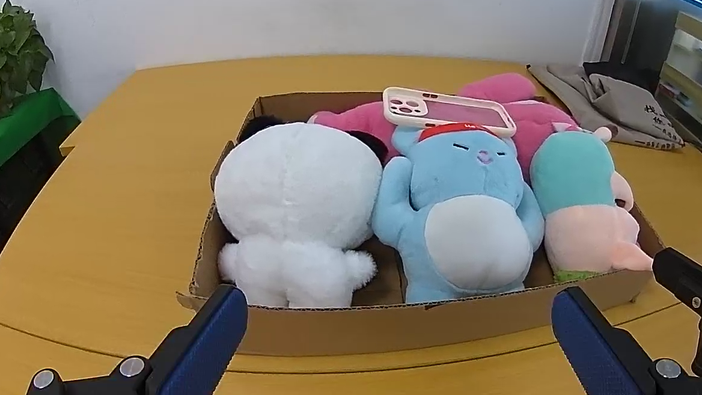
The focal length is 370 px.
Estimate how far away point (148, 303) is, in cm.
30.3
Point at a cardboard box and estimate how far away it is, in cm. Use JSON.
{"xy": [376, 323], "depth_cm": 26.1}
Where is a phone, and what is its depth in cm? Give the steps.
Position in the image: (406, 106)
Edges: (383, 104), (514, 122)
Size in pixels = √((514 − 383)² + (122 − 104)²) = 132 px
Actual size ≈ 15.4 cm
Distance from the camera = focal length × actual size ÷ size in pixels = 370 × 15.4 ÷ 132 = 43.2 cm
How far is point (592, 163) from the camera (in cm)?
34.3
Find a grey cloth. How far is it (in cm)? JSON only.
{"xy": [597, 100], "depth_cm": 67.7}
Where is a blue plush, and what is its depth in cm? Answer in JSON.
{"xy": [460, 214], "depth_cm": 30.2}
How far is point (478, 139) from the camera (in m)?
0.332
